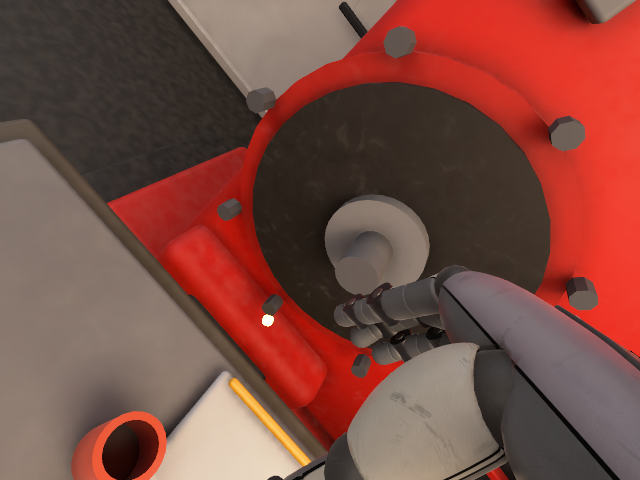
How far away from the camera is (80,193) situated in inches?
16.17

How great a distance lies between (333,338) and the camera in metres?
0.817

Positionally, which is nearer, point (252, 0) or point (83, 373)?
point (83, 373)

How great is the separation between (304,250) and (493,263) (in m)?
0.338

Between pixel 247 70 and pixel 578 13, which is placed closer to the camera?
pixel 578 13

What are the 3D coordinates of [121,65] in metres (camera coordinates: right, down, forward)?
(-0.939, -0.825, 1.693)

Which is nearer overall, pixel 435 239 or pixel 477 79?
pixel 477 79

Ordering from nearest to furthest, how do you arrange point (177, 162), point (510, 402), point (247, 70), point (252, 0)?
point (510, 402) < point (177, 162) < point (252, 0) < point (247, 70)

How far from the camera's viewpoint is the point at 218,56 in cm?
215.4

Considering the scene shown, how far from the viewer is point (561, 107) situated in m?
0.484

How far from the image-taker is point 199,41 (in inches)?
86.99

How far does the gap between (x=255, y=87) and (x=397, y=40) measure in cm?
198.9

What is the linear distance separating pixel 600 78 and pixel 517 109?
4.04 inches

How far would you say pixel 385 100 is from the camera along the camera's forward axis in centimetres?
51.9

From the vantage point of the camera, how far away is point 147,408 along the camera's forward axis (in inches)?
13.45

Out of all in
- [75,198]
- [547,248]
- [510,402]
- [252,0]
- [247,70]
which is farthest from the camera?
[247,70]

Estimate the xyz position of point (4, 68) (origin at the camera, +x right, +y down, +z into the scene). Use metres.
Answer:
(-1.152, -0.626, 1.307)

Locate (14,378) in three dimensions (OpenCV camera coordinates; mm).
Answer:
(-246, 112, 288)

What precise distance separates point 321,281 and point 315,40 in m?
1.713

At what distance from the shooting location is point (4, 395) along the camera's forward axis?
0.919 feet

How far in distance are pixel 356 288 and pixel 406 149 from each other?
0.736 feet

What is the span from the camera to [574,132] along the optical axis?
0.423m

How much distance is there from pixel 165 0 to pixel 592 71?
2.469 m
